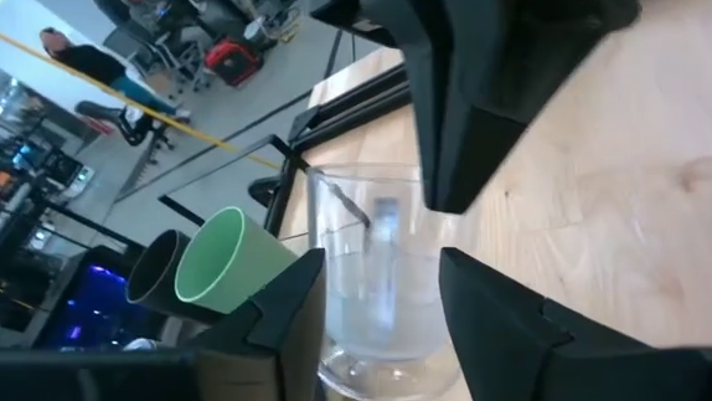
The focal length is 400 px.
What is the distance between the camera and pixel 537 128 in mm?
395

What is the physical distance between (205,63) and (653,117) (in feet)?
14.354

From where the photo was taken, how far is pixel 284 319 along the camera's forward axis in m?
0.067

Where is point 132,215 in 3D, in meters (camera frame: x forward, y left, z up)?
(3.966, 2.250, -0.148)

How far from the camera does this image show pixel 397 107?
564 millimetres

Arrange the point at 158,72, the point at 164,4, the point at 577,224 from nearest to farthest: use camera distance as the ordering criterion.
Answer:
the point at 577,224
the point at 164,4
the point at 158,72

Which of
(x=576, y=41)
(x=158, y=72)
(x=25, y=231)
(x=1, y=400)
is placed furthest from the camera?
(x=158, y=72)

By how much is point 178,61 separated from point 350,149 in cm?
463.5

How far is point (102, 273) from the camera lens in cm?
202.7

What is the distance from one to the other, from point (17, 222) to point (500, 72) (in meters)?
3.020

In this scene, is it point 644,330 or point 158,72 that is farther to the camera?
point 158,72

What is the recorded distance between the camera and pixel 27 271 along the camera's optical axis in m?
2.266

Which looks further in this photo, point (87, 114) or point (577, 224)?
point (87, 114)

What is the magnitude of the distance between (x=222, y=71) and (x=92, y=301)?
2741mm

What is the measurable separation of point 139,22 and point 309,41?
2147mm

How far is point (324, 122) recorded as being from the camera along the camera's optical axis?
656 mm

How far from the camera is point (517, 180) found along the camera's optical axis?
378 mm

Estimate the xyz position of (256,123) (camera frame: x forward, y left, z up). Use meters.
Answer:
(3.243, 0.813, 0.625)

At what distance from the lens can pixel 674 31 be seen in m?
0.357

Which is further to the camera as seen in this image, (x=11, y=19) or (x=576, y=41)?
(x=11, y=19)

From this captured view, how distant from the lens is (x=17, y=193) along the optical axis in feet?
7.726

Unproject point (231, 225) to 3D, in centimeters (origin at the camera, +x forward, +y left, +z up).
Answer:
(34.5, 10.8, -2.1)

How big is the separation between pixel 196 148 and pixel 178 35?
4.681ft
